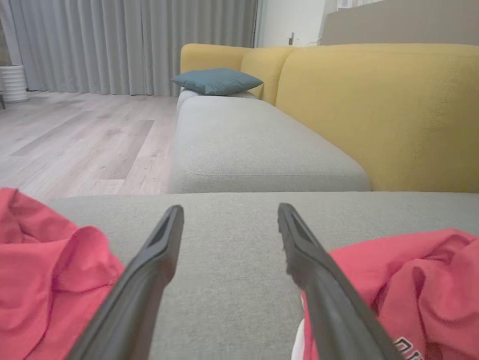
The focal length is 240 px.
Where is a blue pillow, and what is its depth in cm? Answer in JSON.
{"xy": [221, 81], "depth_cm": 158.4}
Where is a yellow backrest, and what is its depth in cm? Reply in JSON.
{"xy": [416, 105], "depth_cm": 59.2}
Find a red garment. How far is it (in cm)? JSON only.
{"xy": [15, 275], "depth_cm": 20.9}
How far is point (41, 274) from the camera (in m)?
0.213
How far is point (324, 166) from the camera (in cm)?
66.5
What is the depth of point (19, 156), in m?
1.375
